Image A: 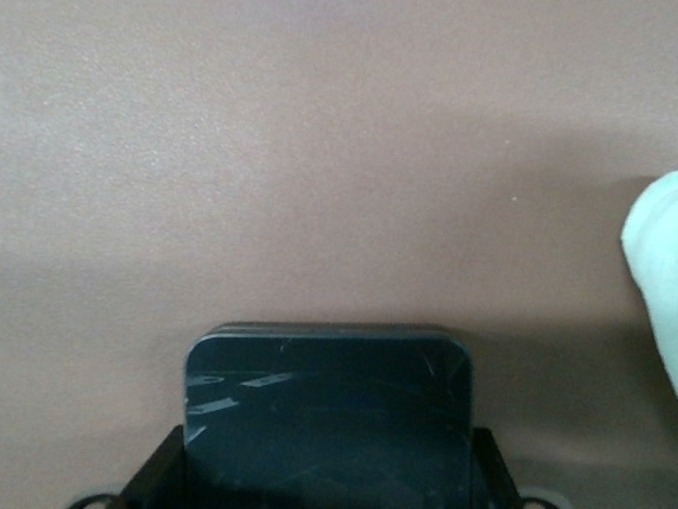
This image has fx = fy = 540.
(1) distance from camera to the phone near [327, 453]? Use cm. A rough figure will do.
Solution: approx. 13 cm
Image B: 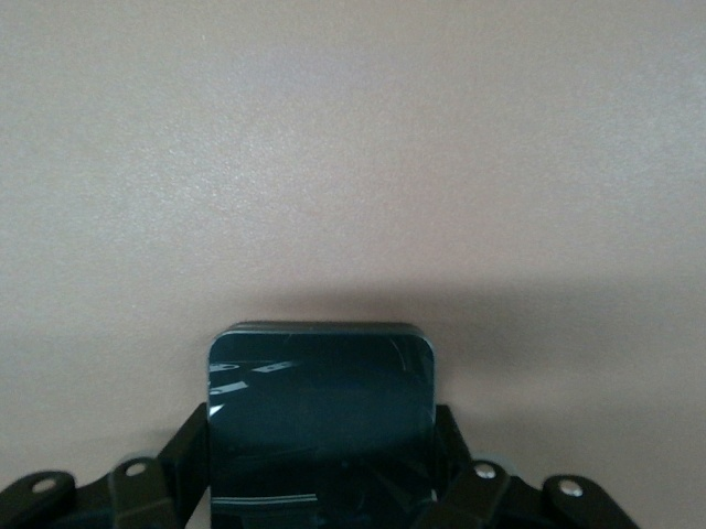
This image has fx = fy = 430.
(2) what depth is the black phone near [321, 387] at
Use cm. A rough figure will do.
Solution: approx. 13 cm
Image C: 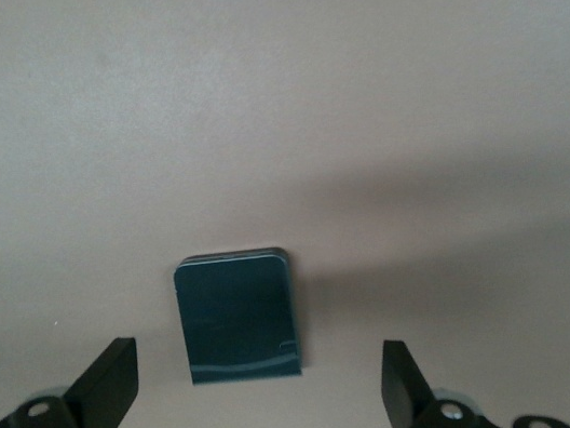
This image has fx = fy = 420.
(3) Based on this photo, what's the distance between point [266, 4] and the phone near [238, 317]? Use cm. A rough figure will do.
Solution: approx. 19 cm
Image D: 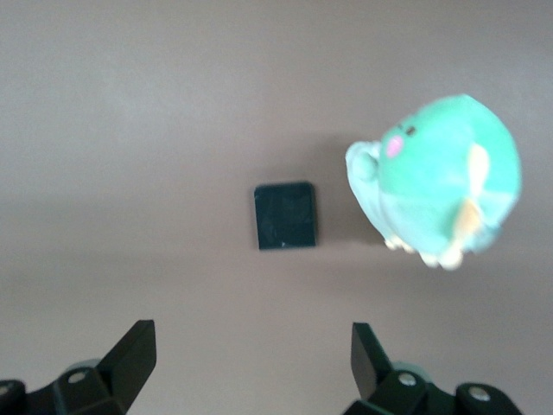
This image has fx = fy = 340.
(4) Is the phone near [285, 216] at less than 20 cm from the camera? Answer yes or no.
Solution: no
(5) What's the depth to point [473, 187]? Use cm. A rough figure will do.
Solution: approx. 23 cm
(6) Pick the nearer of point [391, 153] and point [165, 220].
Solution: point [391, 153]
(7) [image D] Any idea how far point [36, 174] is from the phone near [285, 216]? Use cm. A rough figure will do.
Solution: approx. 33 cm
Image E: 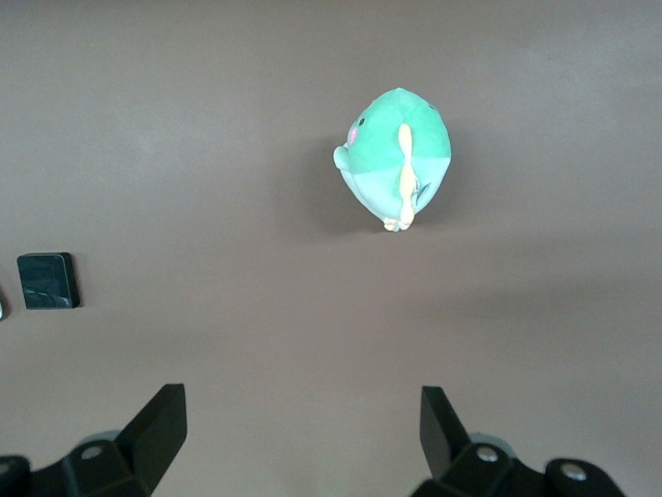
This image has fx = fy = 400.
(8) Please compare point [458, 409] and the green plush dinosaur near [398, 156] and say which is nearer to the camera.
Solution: the green plush dinosaur near [398, 156]
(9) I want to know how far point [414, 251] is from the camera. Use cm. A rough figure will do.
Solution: approx. 57 cm
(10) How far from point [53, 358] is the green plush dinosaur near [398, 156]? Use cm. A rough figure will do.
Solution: approx. 62 cm
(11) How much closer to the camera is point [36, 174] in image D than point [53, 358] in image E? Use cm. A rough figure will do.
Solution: 19 cm
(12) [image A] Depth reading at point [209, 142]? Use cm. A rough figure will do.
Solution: approx. 15 cm
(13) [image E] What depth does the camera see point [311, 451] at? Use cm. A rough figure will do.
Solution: approx. 64 cm
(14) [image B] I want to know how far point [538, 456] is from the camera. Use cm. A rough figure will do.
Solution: approx. 15 cm
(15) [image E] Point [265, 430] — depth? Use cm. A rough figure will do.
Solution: approx. 63 cm
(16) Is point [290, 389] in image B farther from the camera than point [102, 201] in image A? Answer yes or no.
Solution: no
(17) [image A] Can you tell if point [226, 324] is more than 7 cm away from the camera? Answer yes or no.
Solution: yes
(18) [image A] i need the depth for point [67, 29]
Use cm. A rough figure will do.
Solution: approx. 15 cm
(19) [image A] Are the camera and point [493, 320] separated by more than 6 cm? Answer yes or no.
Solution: yes
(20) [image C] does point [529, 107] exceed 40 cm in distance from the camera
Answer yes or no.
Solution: no
